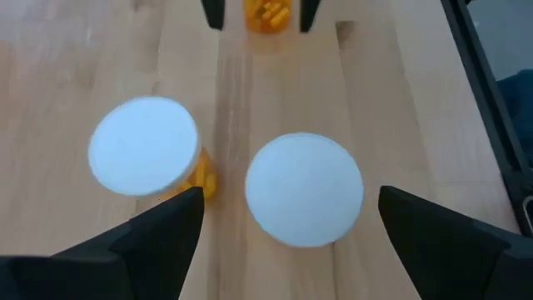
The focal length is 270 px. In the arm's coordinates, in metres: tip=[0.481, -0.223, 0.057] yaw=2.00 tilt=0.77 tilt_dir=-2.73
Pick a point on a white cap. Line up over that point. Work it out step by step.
White cap: at (304, 182)
Going straight down, the gripper lands at: (293, 199)
Error right in the picture ~ 0.003 m
Error up in the picture ~ 0.003 m
Picture right, in the arm's axes = (cos(yaw), sin(yaw)) = (cos(2.00), sin(2.00)) = (-0.416, 0.909)
Picture up, in the arm's axes = (-sin(yaw), cos(yaw)) = (-0.909, -0.416)
Move = error right * picture right + error up * picture up = 0.003 * (-0.416, 0.909) + 0.003 * (-0.909, -0.416) = (-0.004, 0.001) m
Goal = tip + move = (0.481, -0.223) + (-0.004, 0.001) = (0.477, -0.222) m
Distance to move = sqrt((-0.004)**2 + 0.001**2) = 0.004 m
Lined up before the move (within 0.02 m)? 0.004 < 0.02, so yes
